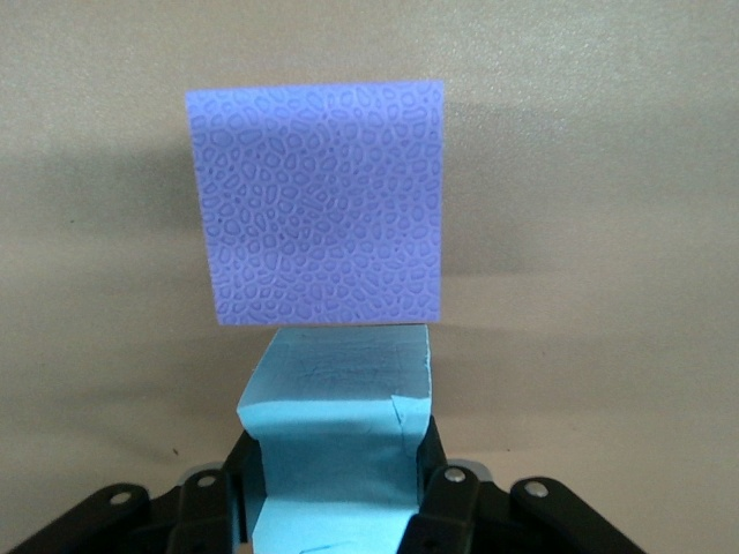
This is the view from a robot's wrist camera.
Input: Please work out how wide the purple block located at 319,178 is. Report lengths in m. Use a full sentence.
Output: The purple block located at 319,178 measures 0.058 metres across.
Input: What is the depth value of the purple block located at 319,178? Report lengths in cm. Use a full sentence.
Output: Relative to the camera, the purple block located at 319,178 sits at a depth of 10.6 centimetres.
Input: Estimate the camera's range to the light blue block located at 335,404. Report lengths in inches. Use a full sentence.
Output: The distance between the lens and the light blue block located at 335,404 is 5.3 inches.
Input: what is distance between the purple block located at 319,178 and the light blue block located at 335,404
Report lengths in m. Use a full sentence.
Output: A straight line from the purple block located at 319,178 to the light blue block located at 335,404 would be 0.068 metres long.
